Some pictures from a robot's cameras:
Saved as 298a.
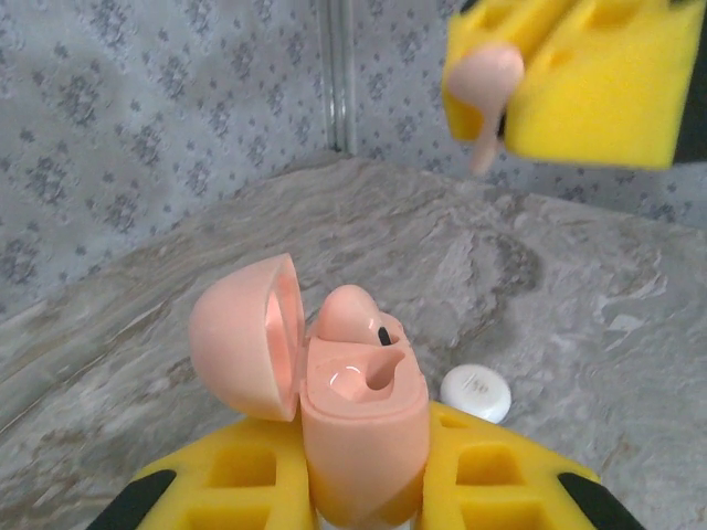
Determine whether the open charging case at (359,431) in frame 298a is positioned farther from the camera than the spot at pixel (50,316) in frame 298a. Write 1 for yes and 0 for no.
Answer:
0
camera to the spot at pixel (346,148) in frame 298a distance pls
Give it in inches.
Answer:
About 32.5 inches.
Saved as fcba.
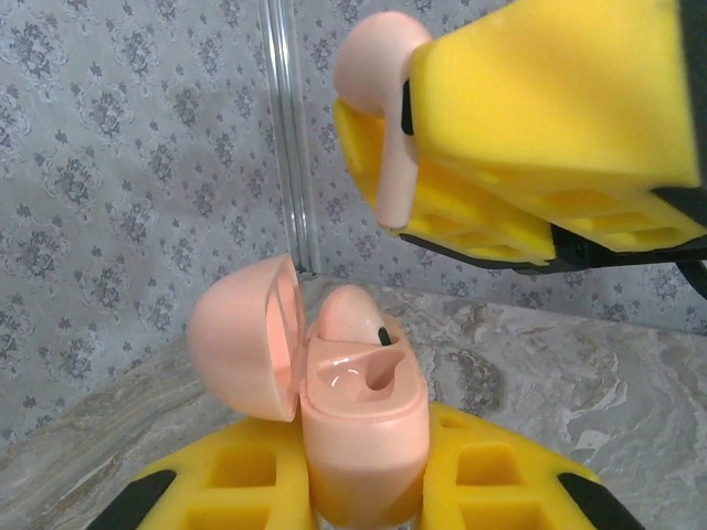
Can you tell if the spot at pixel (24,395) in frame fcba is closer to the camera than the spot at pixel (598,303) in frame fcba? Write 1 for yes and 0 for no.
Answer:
1
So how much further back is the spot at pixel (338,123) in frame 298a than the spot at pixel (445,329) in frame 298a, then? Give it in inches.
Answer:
Approximately 16.2 inches.
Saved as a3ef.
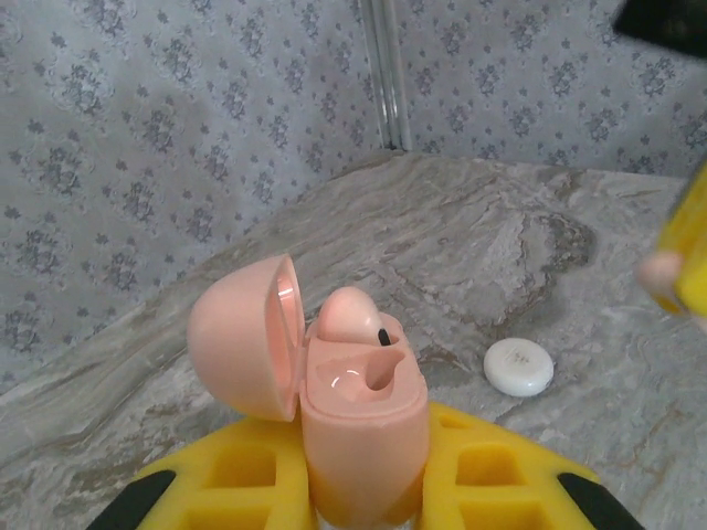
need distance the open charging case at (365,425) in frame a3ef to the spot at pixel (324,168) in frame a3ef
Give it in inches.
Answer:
~28.0 inches
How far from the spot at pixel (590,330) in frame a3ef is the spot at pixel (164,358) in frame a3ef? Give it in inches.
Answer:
About 15.5 inches.
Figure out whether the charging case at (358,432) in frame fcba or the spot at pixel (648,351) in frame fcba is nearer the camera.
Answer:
the charging case at (358,432) in frame fcba
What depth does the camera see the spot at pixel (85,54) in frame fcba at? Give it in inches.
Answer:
I'd say 18.5 inches.
